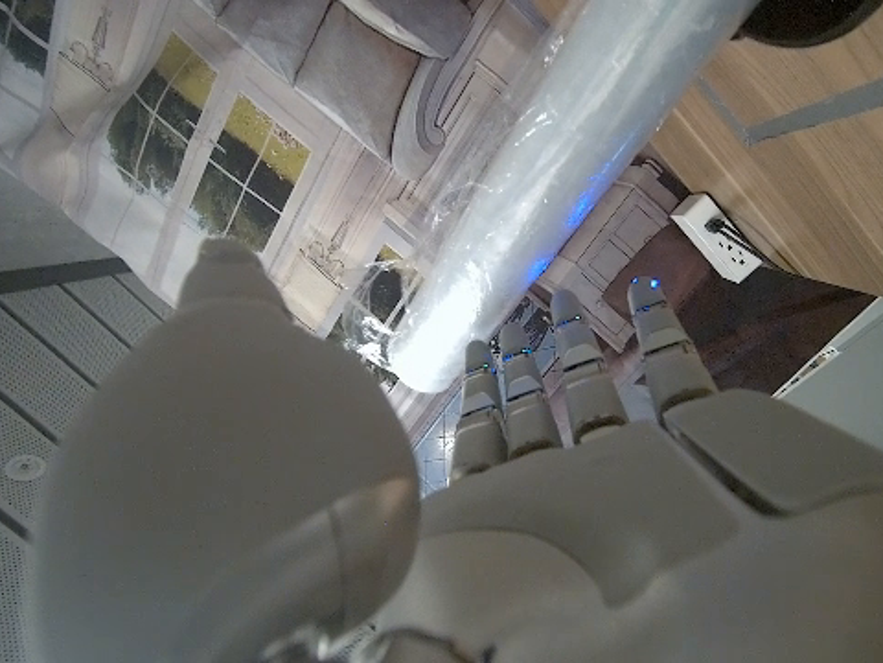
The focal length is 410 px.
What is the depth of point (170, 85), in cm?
73.8
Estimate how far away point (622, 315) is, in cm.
77.8
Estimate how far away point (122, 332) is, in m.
1.49
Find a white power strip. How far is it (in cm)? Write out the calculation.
Location: (694, 212)
Edges: (684, 200), (747, 274)
Size in pixels = √((747 − 684)² + (274 − 200)²) = 97 px
Real size ≈ 14.9 cm
Distance from the camera = focal length × real size ÷ size in pixels = 410 × 14.9 ÷ 97 = 63.0 cm
